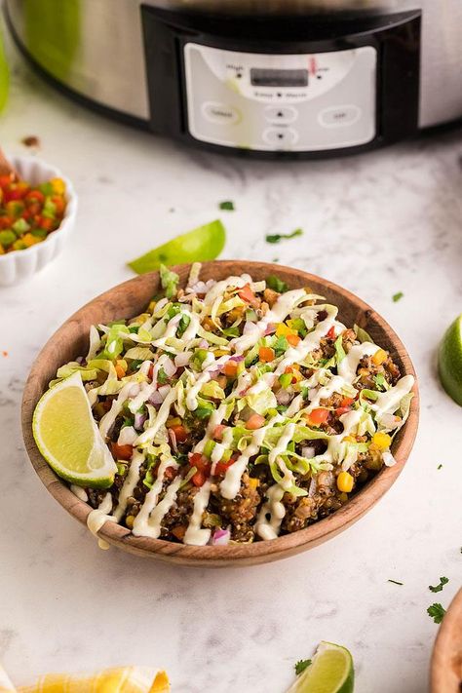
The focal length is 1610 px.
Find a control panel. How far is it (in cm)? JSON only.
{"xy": [281, 98], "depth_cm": 92.3}
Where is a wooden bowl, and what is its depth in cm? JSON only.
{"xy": [131, 307], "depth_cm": 85.2}
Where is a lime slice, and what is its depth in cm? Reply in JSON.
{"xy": [72, 436], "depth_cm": 76.8}
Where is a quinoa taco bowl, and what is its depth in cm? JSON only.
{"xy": [230, 410], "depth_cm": 76.6}
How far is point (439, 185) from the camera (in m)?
0.984
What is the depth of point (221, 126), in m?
0.951
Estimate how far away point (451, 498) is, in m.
0.806
